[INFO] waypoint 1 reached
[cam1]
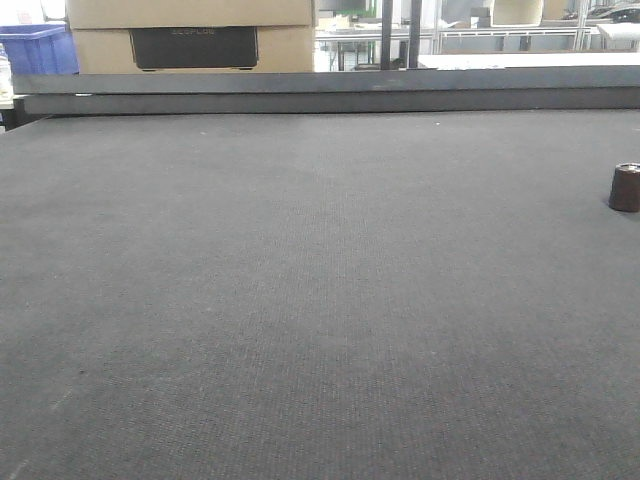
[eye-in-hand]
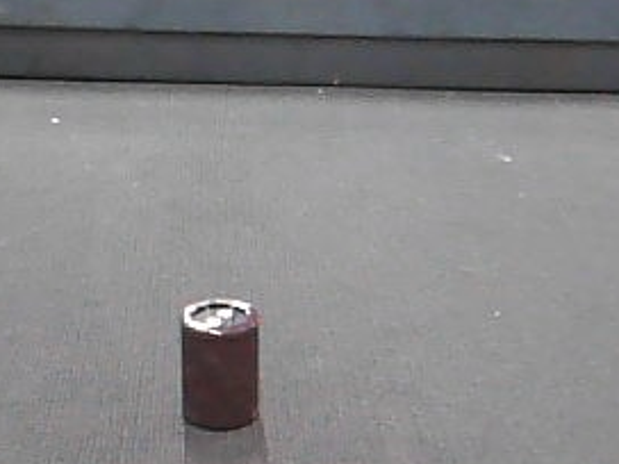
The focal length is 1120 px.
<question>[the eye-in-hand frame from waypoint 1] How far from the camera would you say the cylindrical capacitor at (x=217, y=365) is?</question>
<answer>41.8 centimeters</answer>
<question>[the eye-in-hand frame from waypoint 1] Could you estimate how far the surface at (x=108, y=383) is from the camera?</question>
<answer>45.5 centimeters</answer>
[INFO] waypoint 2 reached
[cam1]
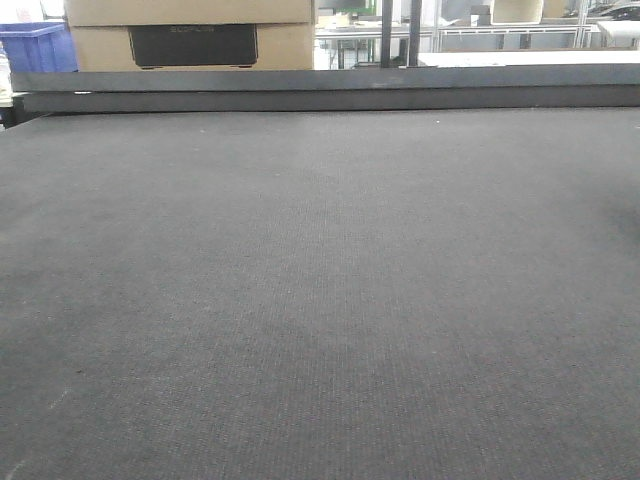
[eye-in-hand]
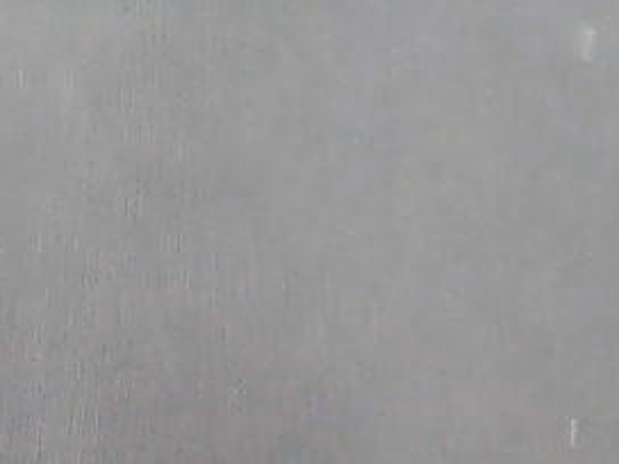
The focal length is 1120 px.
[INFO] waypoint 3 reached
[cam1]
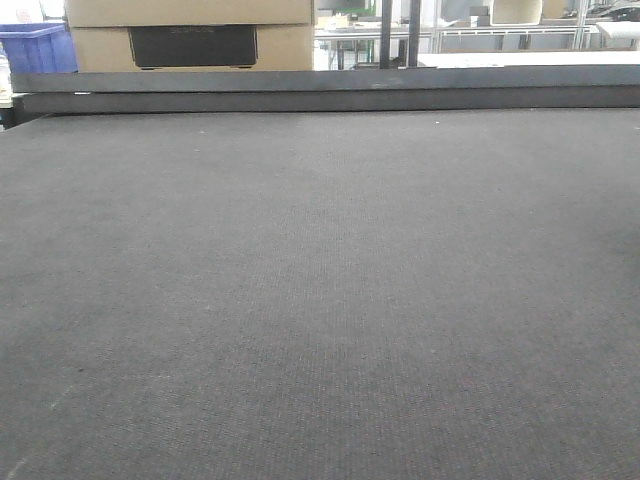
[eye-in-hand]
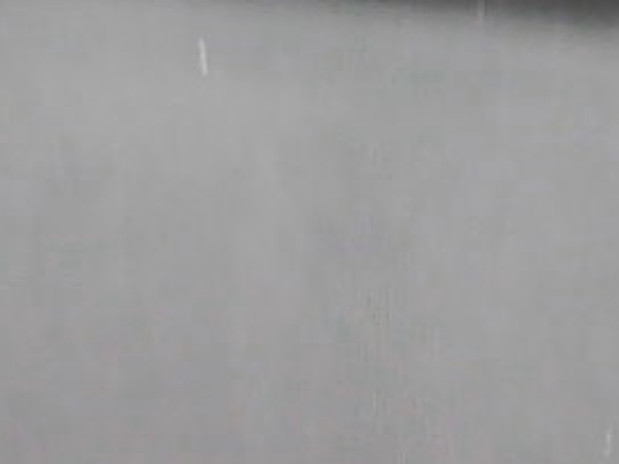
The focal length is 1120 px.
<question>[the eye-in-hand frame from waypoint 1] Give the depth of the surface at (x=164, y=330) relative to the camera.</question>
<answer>50.7 centimeters</answer>
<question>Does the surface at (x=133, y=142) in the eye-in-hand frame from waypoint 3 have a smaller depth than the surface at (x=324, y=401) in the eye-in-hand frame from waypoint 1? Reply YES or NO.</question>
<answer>NO</answer>
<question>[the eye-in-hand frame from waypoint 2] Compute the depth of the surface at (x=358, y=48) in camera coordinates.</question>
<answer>57.1 centimeters</answer>
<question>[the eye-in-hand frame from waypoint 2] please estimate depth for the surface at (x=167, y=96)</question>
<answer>53.0 centimeters</answer>
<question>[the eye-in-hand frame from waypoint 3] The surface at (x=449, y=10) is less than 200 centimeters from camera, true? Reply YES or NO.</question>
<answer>YES</answer>
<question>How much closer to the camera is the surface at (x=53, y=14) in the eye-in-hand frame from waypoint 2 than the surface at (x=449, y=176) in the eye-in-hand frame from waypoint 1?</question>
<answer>16.5 centimeters</answer>
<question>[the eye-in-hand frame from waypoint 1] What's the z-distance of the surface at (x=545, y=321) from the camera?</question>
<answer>54.1 centimeters</answer>
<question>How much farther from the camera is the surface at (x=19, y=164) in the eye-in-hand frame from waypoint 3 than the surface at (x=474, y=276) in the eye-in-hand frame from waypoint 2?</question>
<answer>22.1 centimeters</answer>
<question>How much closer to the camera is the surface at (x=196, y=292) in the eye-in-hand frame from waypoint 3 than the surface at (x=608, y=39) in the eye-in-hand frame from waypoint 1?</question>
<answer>32.1 centimeters</answer>
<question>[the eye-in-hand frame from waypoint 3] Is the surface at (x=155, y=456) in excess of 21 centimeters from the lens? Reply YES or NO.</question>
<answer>YES</answer>
